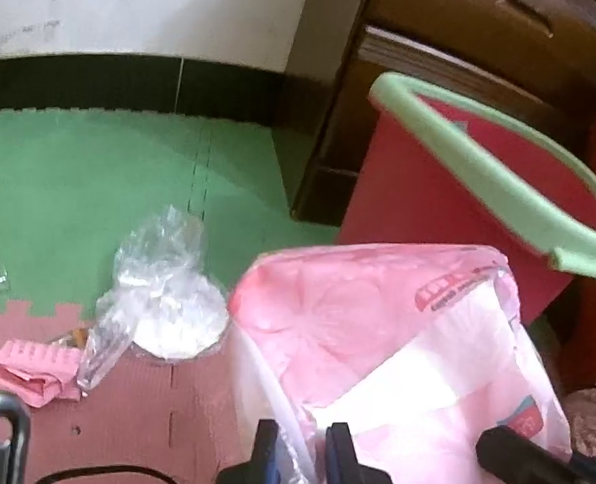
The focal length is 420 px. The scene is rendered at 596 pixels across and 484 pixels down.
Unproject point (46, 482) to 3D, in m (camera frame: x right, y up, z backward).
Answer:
(-0.196, -0.173, -0.233)

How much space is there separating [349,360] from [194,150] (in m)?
0.632

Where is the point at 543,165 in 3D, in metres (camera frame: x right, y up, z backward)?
(0.263, 0.096, -0.391)

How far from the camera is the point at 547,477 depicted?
104mm

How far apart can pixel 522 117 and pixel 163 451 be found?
59.9cm

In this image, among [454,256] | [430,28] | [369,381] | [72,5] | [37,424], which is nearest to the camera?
[369,381]

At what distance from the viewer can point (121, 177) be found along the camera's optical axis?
579 mm

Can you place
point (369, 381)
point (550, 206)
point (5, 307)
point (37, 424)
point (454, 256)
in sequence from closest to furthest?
point (369, 381)
point (454, 256)
point (550, 206)
point (37, 424)
point (5, 307)

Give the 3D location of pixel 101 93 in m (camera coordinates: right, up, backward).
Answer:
(-0.400, 0.328, -0.758)

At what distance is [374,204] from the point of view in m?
0.333

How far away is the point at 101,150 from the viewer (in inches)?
25.00

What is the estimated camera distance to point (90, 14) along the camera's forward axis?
25.65 inches

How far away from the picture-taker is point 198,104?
81.8 cm

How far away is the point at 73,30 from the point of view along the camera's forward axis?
0.662 meters

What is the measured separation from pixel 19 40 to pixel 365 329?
90.4 centimetres

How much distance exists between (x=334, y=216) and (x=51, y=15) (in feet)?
2.269

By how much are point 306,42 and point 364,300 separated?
618mm

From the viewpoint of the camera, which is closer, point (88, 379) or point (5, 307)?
point (88, 379)

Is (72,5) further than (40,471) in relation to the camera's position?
Yes

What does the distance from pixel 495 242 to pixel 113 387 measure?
0.324 metres

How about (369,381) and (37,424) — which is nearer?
(369,381)

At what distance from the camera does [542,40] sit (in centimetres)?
43.8

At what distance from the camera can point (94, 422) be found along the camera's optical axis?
0.288 meters
